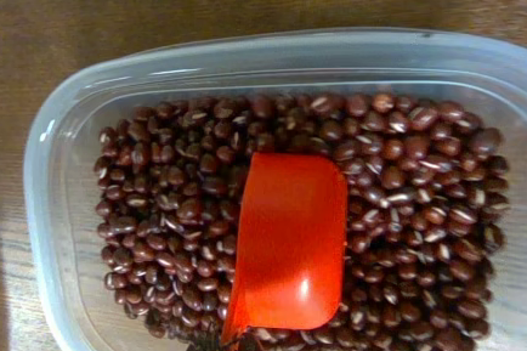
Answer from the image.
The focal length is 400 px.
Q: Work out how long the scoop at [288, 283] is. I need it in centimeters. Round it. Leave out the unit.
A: 5
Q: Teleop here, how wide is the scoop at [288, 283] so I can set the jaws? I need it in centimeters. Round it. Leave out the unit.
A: 3
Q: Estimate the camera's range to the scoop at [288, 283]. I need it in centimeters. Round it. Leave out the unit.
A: 10
